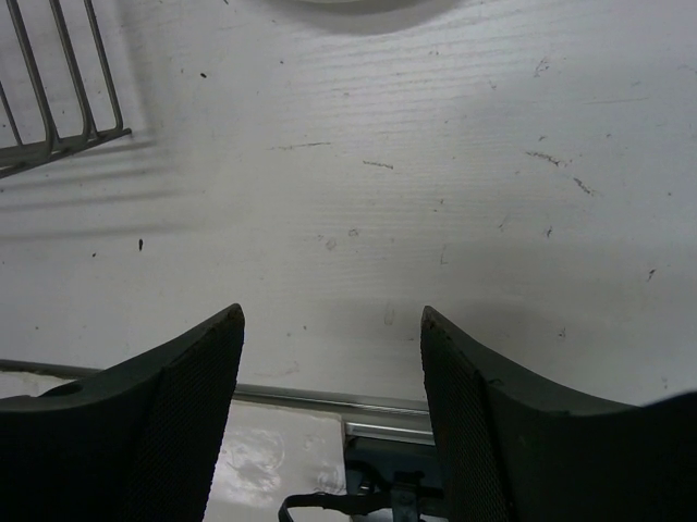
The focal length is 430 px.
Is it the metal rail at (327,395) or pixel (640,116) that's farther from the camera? The metal rail at (327,395)
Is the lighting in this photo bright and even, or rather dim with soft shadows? The lighting is rather dim, with soft shadows on the white surface.
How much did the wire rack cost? Can't tell from the photo
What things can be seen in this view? Gripper fingers, wire rack, marked white surface, metal edging, black strap
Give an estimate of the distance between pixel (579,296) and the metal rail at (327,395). 162 mm
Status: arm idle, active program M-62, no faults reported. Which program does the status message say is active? The active program is M-62.
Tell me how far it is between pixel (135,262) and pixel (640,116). 298 mm
